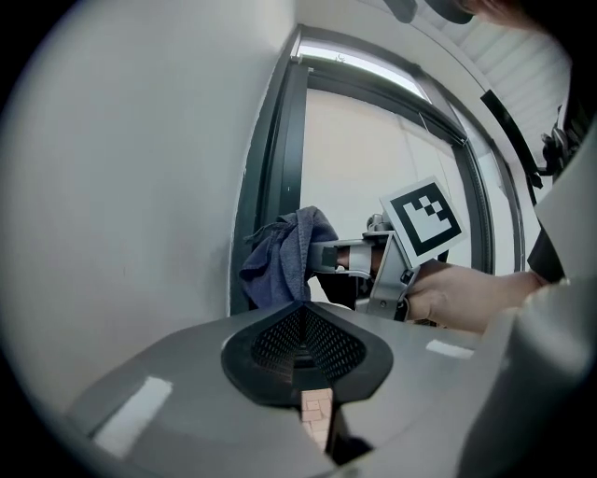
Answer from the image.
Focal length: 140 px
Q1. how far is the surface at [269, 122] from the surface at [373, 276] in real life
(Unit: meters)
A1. My estimate is 0.310 meters.

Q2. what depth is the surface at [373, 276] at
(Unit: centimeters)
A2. I'd estimate 12.5 centimeters.

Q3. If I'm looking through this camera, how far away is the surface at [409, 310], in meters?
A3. 0.112 meters.

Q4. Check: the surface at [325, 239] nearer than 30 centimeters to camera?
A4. Yes

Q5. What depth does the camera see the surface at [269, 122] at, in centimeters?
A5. Its depth is about 22.7 centimeters.

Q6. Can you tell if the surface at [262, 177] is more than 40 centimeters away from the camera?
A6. No

